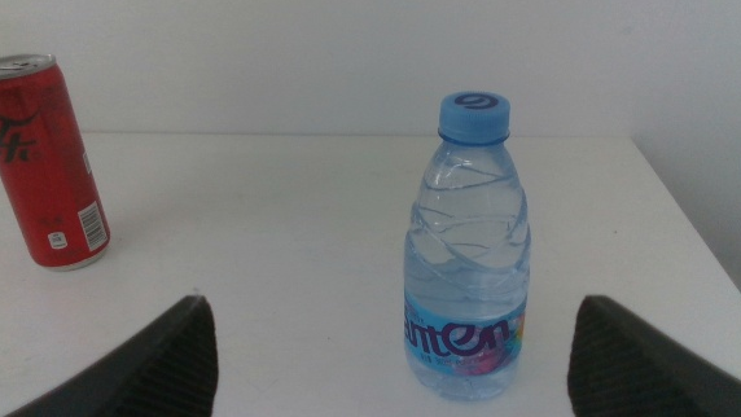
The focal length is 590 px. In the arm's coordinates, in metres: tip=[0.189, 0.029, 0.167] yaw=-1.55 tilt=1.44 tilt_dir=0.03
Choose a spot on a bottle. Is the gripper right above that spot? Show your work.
Bottle: at (468, 236)
Where the gripper would land: below the image
Error right in the image ≈ 0.040 m
Error up in the image ≈ 0.133 m
Image right, in the arm's axes = (cos(yaw), sin(yaw)) = (cos(-1.55), sin(-1.55)) = (0.021, -1.000)
Image up, in the arm's axes = (-sin(yaw), cos(yaw)) = (1.000, 0.021)
Move = error right * image right + error up * image up = 0.040 * (0.021, -1.000) + 0.133 * (1.000, 0.021) = (0.134, -0.037) m
New position = tip + move = (0.189, 0.029) + (0.134, -0.037) = (0.323, -0.008) m
Length of the move = sqrt(0.134^2 + (-0.037)^2) = 0.139 m
Lined up (within 0.02 m)? 0.139 >= 0.02, so no
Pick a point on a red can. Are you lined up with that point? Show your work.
Red can: at (18, 93)
Where the gripper would land: below the image
Error right in the image ≈ -0.226 m
Error up in the image ≈ 0.263 m
Image right, in the arm's axes = (cos(yaw), sin(yaw)) = (cos(-1.55), sin(-1.55)) = (0.021, -1.000)
Image up, in the arm's axes = (-sin(yaw), cos(yaw)) = (1.000, 0.021)
Move = error right * image right + error up * image up = -0.226 * (0.021, -1.000) + 0.263 * (1.000, 0.021) = (0.258, 0.232) m
New position = tip + move = (0.189, 0.029) + (0.258, 0.232) = (0.447, 0.261) m
Length of the move = sqrt(0.258^2 + 0.232^2) = 0.347 m
Lined up (within 0.02 m)? 0.347 >= 0.02, so no
